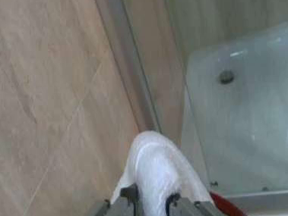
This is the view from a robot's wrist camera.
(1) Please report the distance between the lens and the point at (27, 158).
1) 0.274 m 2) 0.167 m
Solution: 1) 0.274 m
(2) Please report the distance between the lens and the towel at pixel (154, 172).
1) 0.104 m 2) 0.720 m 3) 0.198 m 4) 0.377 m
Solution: 3) 0.198 m
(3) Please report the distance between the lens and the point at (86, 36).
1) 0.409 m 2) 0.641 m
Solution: 1) 0.409 m
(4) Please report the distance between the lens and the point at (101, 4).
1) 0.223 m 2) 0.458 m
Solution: 2) 0.458 m
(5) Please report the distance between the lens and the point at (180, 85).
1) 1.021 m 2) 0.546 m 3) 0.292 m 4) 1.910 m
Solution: 2) 0.546 m
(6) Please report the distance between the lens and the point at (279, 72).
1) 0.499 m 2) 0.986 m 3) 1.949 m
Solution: 1) 0.499 m
